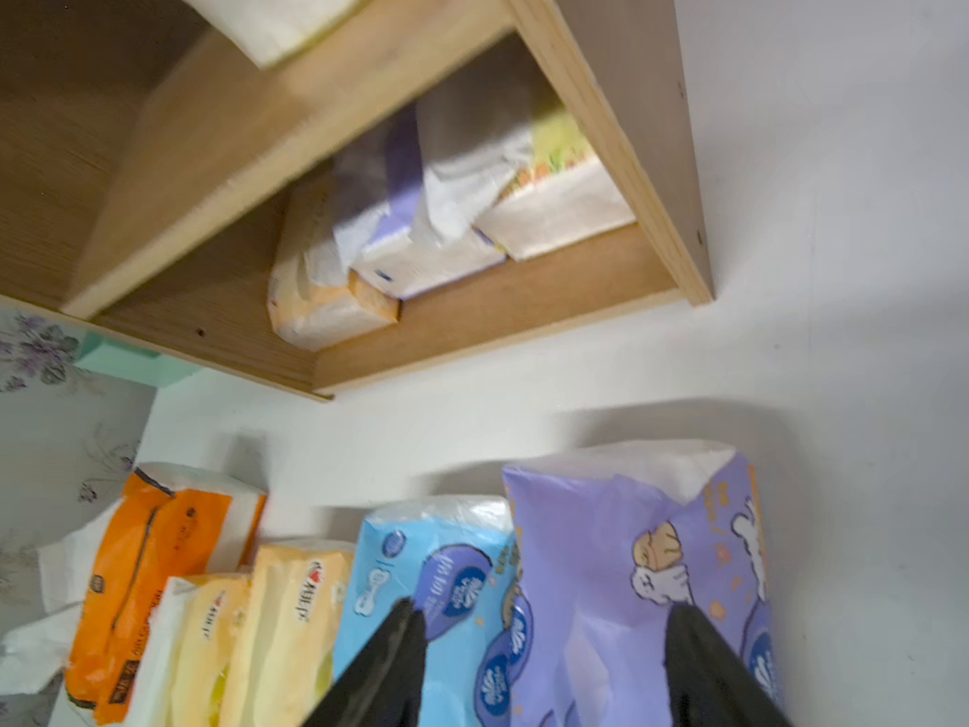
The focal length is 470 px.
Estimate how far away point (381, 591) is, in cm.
22.9
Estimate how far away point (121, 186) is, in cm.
26.8
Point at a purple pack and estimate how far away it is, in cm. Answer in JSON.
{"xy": [636, 517], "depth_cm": 17.4}
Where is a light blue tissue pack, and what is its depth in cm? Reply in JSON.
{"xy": [436, 552], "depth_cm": 22.1}
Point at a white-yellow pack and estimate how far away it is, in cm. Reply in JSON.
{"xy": [279, 680], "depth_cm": 23.7}
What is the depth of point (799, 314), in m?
0.215
